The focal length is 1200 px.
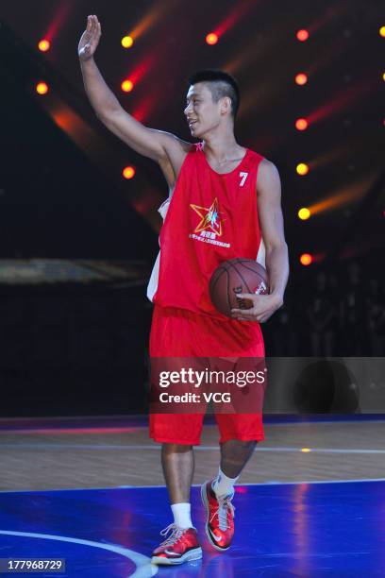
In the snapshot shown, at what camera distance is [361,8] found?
1323 cm

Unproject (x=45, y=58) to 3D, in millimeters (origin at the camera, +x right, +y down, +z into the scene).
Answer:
(-1510, -2375, 12336)

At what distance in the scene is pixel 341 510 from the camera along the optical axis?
610cm

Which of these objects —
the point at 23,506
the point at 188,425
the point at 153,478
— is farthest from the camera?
the point at 153,478

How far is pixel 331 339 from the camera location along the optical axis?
43.2 ft

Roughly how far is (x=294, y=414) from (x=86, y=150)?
3644mm

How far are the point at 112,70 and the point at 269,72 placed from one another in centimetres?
176

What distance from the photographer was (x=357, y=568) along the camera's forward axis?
4.60 metres

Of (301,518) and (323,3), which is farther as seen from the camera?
(323,3)

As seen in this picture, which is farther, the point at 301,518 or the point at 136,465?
the point at 136,465

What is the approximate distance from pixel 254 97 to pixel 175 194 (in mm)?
8165

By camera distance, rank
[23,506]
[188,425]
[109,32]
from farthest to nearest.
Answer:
[109,32] → [23,506] → [188,425]

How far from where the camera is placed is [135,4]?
12484 mm

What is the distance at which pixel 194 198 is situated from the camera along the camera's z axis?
197 inches

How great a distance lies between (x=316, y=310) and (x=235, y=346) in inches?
321

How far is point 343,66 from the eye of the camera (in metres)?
13.2

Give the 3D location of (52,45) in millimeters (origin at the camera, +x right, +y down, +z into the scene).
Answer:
(-1437, -2492, 12289)

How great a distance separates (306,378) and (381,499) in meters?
6.65

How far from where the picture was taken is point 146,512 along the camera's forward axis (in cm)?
599

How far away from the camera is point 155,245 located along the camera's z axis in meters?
12.9

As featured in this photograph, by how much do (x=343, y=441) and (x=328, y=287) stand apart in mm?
3378

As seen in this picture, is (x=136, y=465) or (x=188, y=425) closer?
(x=188, y=425)

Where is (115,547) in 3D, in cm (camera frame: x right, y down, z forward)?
(-32, 108, 501)
